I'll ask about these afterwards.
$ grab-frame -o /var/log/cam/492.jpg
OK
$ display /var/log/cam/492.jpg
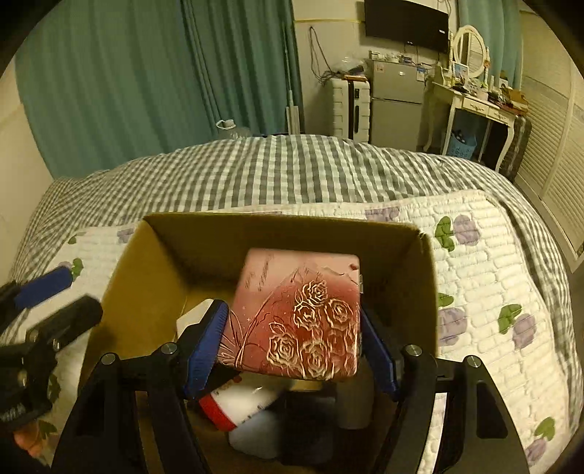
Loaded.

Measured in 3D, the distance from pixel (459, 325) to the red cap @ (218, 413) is 23.1 cm.
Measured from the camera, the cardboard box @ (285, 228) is 15.0 cm away.
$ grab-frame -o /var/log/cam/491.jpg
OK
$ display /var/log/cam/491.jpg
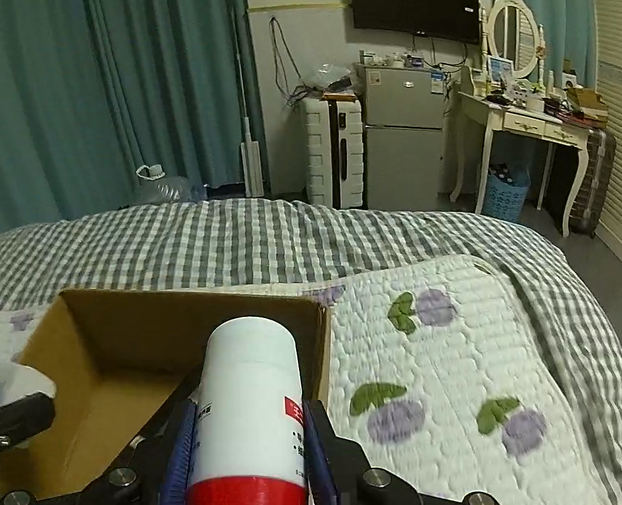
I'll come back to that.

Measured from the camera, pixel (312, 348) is 25.2 cm away.
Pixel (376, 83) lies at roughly 155.1 cm from the camera.
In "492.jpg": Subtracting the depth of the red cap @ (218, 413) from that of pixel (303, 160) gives 20.3 cm.
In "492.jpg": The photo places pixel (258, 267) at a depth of 12.0 cm.
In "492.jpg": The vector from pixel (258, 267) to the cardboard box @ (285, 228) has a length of 4.1 cm.
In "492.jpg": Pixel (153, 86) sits 102.3 cm from the camera.
